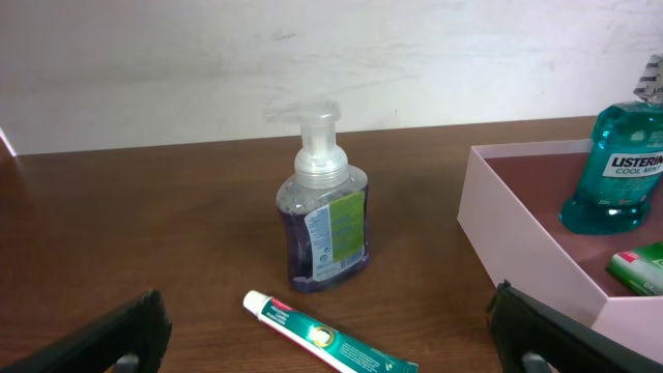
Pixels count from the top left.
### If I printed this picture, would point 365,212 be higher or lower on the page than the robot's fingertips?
higher

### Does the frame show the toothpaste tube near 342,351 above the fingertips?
no

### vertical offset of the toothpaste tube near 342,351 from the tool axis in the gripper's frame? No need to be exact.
down by 14 centimeters

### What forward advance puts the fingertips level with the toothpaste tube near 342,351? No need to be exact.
~9 centimeters

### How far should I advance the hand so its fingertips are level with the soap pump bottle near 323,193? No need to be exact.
~16 centimeters

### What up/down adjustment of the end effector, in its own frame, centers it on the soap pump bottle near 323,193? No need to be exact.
down by 4 centimeters

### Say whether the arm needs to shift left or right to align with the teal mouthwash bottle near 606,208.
right

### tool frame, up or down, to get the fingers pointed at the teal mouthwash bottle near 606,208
down

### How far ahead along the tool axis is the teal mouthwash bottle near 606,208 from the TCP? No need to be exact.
~22 centimeters

